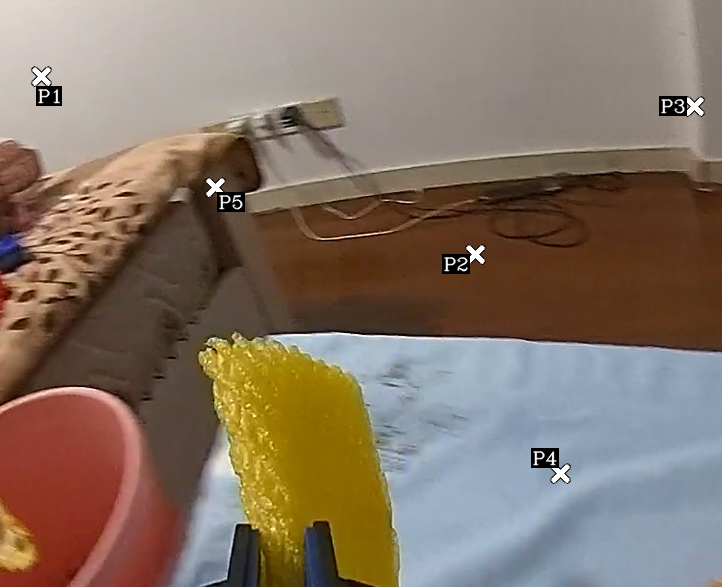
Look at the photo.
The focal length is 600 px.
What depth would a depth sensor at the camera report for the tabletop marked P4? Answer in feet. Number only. 0.8
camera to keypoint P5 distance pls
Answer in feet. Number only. 3.0
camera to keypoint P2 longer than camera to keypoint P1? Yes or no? No
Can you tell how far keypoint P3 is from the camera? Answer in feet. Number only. 4.4
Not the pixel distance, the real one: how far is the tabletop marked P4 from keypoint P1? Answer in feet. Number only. 6.6
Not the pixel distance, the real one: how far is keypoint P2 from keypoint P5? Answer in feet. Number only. 2.3
